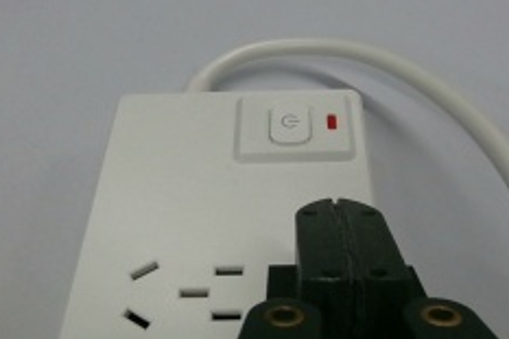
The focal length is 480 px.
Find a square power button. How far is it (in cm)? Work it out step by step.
Position in the image: (293, 125)
Endpoints: (237, 126), (352, 126)
Span in the image = 352 - 237 = 115 px
True span ≈ 3.8 cm
Depth = focal length · true span / span in the image = 480 · 3.8 / 115 = 15.9 cm
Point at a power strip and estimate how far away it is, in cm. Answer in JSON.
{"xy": [221, 158], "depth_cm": 15.1}
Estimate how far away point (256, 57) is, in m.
0.20
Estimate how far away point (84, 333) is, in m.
0.12
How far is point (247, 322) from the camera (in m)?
0.07
